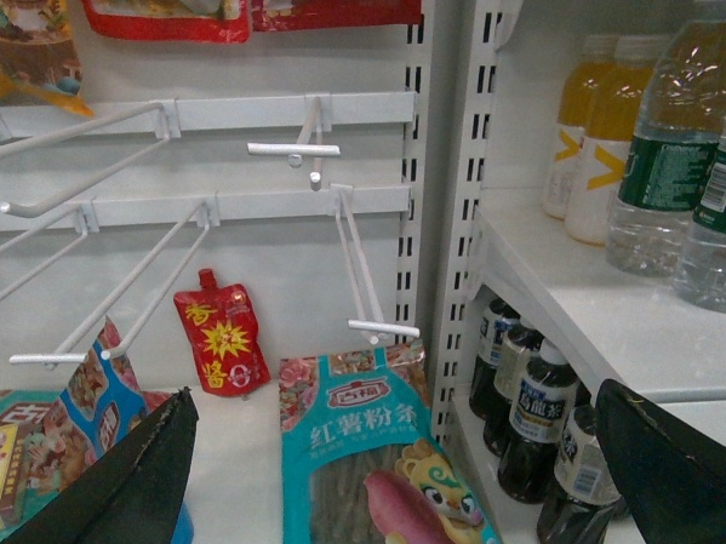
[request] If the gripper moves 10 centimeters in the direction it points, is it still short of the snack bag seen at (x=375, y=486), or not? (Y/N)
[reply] Y
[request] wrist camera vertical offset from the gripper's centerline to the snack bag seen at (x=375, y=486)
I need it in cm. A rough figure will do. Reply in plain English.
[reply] Jog 32 centimeters down.
